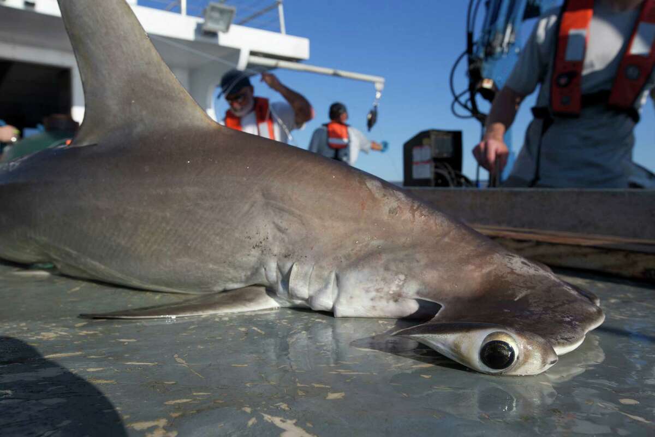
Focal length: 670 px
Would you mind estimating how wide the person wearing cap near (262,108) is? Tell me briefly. The person wearing cap near (262,108) is approximately 44 cm in width.
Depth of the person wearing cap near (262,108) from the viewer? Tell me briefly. The person wearing cap near (262,108) appears at a camera distance of 476 cm.
